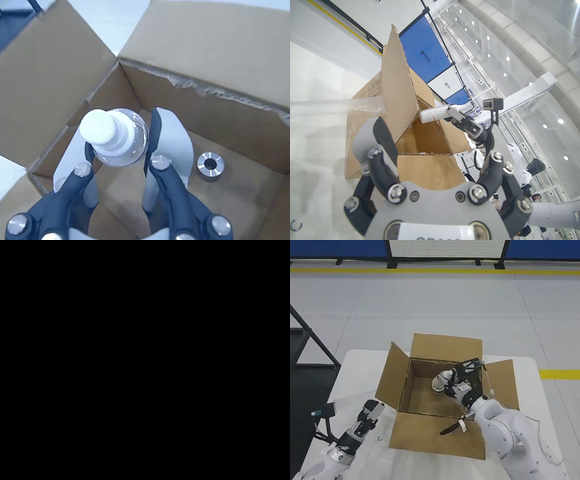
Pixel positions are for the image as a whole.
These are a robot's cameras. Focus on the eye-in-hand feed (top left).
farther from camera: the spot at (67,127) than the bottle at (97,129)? yes
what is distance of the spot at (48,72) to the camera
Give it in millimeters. 248 mm
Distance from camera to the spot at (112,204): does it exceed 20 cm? yes
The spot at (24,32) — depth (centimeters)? 21.9 cm
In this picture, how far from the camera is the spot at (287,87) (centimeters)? 20.3 cm
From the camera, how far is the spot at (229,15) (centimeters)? 24.9 cm
